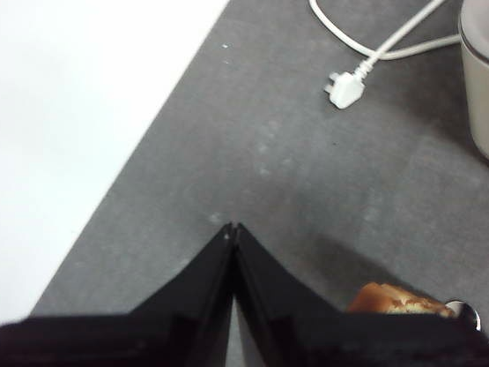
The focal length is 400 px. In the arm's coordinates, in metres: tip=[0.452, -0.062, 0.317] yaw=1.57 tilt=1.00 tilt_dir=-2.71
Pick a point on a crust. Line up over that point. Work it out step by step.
Crust: pixel (397, 300)
Spot straight below the gripper: (431, 332)
Error right in the image ≈ 0.005 m, ignoring height (the point only appears left of the landing spot because of the viewpoint)
Error up in the image ≈ 0.009 m
Image right, in the arm's axes = (cos(yaw), sin(yaw)) = (cos(1.57), sin(1.57)) = (0.001, 1.000)
Image up, in the arm's axes = (-sin(yaw), cos(yaw)) = (-1.000, 0.001)
Move = error right × image right + error up × image up = 0.005 × (0.001, 1.000) + 0.009 × (-1.000, 0.001) = (-0.009, 0.005) m
Goal = tip + move = (0.452, -0.062) + (-0.009, 0.005) = (0.443, -0.057) m
Length of the move = √((-0.009)² + 0.005²) = 0.010 m
Lined up before the move (within 0.02 m)? 0.010 < 0.02, so yes
